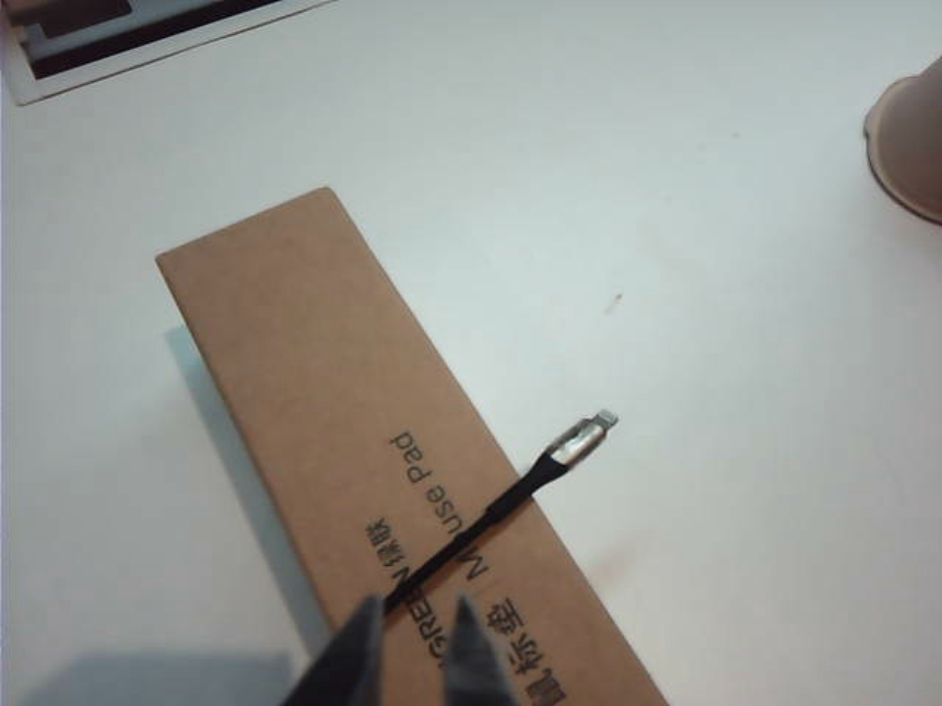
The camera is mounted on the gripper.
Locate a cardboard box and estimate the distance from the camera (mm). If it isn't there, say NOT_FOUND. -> (386, 472), 195 mm
